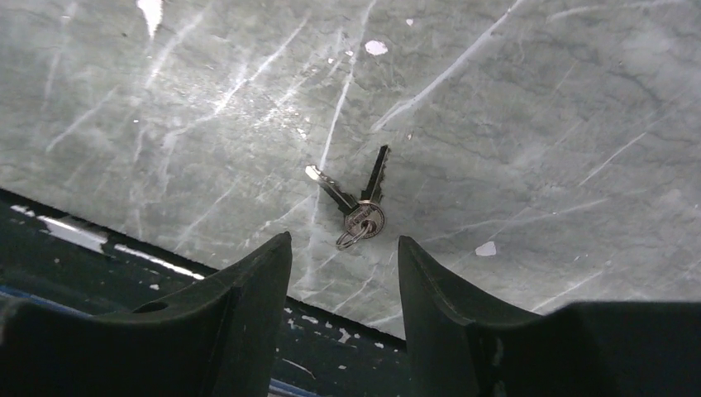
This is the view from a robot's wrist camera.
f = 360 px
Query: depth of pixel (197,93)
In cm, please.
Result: 15.1 cm
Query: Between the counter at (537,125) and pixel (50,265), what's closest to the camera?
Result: the counter at (537,125)
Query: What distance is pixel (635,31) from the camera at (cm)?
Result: 12.9 cm
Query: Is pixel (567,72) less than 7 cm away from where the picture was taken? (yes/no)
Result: no
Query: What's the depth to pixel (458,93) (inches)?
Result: 5.6 in
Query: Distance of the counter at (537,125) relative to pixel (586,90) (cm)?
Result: 2.1 cm
